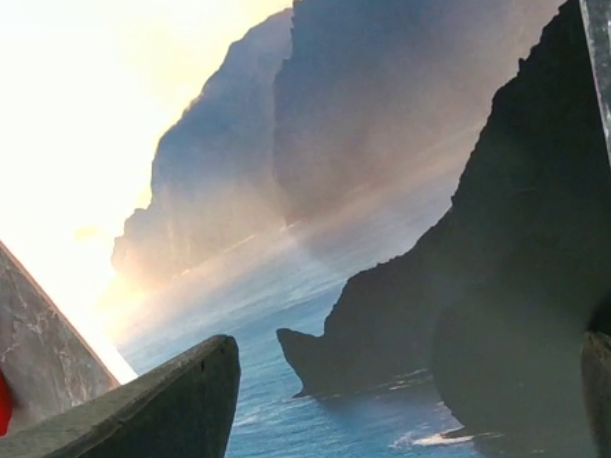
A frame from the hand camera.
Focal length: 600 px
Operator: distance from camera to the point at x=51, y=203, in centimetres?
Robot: ~24.3 cm
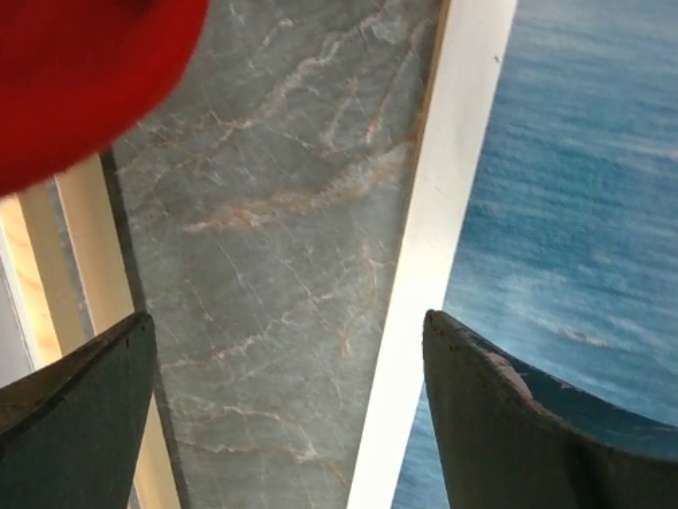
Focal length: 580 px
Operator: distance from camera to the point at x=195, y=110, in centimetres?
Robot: ~19.6 cm
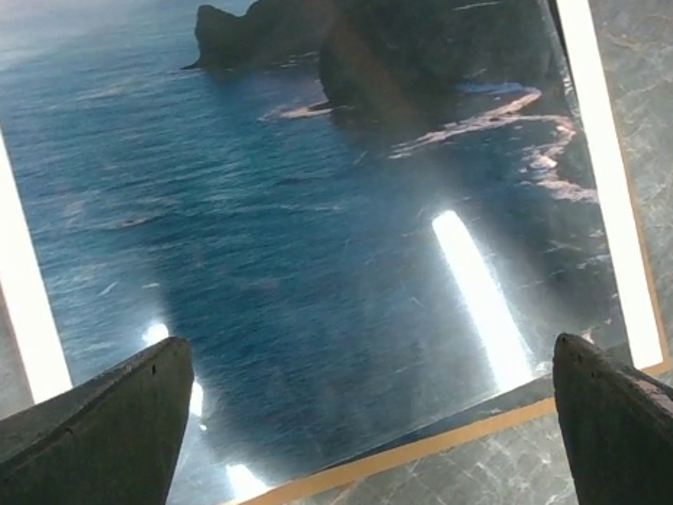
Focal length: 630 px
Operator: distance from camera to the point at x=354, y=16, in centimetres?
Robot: ~29.8 cm
